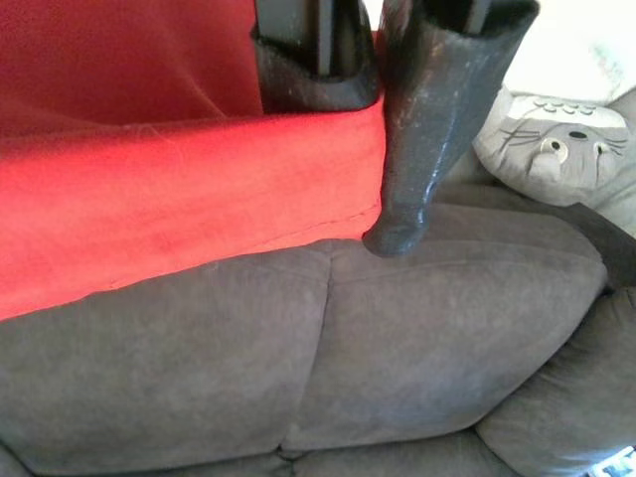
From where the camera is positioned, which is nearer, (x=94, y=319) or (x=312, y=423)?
(x=94, y=319)

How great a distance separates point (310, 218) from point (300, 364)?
0.582 meters

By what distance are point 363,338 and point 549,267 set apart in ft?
1.123

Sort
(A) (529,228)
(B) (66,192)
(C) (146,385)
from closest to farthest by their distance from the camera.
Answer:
(B) (66,192) < (C) (146,385) < (A) (529,228)

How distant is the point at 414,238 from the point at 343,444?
0.889 metres

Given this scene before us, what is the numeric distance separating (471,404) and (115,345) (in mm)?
686

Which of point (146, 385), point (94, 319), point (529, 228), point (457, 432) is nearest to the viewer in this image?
point (94, 319)

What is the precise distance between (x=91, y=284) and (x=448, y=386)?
2.455 feet

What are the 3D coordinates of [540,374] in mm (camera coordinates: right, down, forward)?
(447, 268, 793)

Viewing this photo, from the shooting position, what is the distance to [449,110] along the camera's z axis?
0.202ft

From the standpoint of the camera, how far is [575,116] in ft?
2.807

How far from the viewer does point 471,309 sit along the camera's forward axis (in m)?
0.620

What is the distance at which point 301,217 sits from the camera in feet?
0.220

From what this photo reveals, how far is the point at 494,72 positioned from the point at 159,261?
6.4 centimetres

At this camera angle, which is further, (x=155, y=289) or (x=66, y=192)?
(x=155, y=289)

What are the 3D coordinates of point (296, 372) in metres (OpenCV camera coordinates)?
(-0.039, 0.206, 0.625)

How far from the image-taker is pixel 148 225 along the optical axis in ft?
0.203

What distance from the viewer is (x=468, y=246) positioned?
0.638 meters

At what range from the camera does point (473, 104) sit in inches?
2.47

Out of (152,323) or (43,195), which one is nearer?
(43,195)

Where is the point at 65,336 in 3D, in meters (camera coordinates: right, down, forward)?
(-0.314, 0.115, 0.477)

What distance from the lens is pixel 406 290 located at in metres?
0.588

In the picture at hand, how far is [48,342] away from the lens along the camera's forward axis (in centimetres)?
47.6
